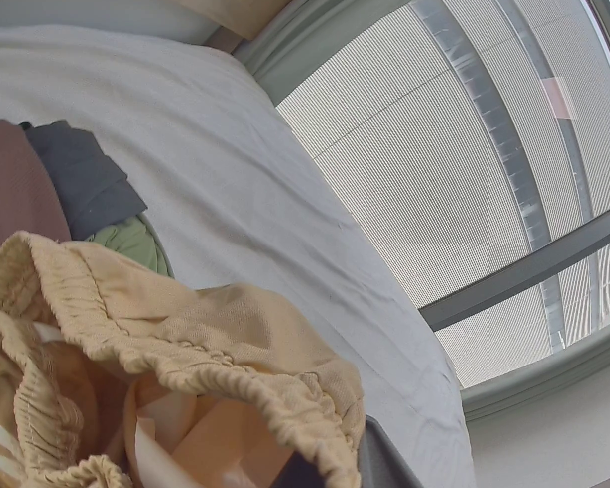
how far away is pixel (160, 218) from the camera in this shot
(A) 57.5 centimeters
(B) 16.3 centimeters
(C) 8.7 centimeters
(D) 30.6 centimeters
D
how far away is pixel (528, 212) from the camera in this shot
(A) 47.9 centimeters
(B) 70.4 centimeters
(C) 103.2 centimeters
C
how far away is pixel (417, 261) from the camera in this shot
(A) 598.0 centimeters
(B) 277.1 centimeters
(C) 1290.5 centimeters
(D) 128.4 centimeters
D
